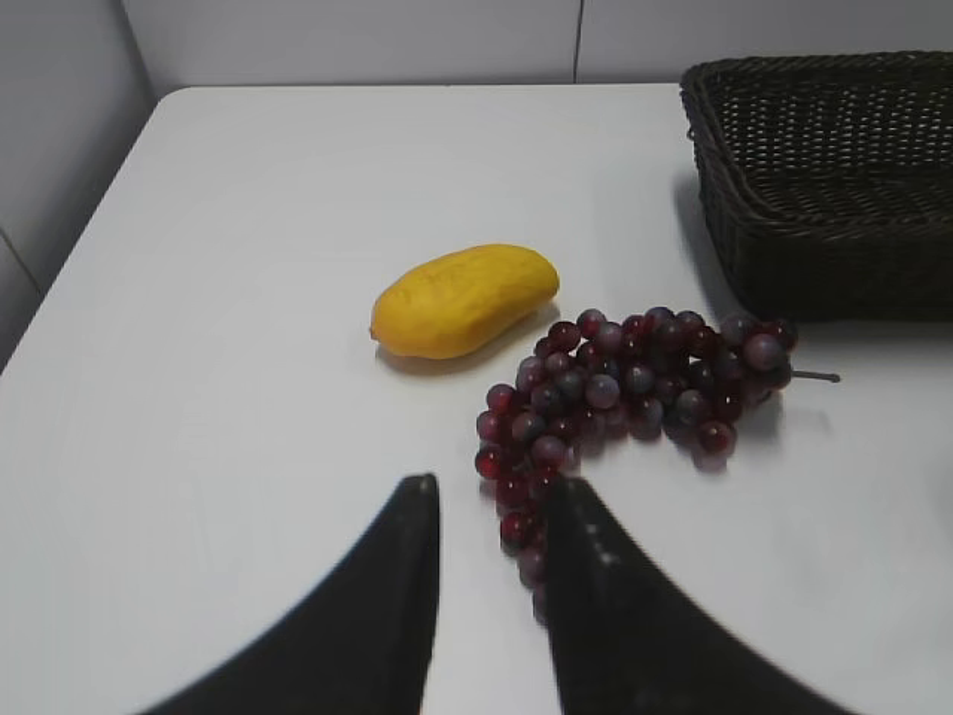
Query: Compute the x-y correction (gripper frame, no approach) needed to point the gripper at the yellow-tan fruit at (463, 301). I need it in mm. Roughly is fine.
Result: left: 12 millimetres; down: 58 millimetres
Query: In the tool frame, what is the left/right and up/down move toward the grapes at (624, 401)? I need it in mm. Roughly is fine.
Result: right: 76 millimetres; down: 102 millimetres
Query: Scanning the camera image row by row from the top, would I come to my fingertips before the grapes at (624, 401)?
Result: no
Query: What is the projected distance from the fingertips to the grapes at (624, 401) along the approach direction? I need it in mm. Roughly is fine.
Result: 261 millimetres
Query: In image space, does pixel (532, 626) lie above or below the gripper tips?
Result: below
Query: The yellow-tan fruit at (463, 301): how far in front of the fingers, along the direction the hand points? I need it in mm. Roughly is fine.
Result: 299 millimetres
